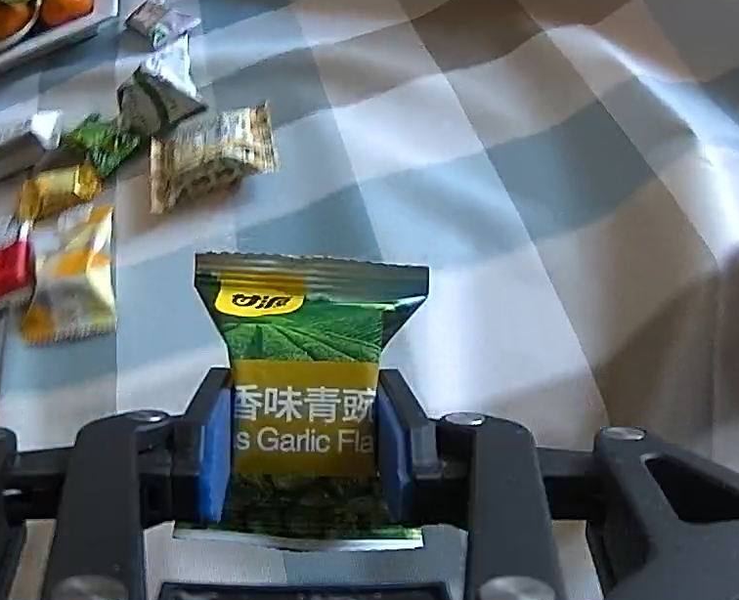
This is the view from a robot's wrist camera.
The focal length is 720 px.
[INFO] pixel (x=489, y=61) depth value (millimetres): 381
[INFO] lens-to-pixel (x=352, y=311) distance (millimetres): 140
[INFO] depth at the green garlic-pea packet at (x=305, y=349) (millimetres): 137
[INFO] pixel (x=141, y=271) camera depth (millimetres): 342
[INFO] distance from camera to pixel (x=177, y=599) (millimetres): 59
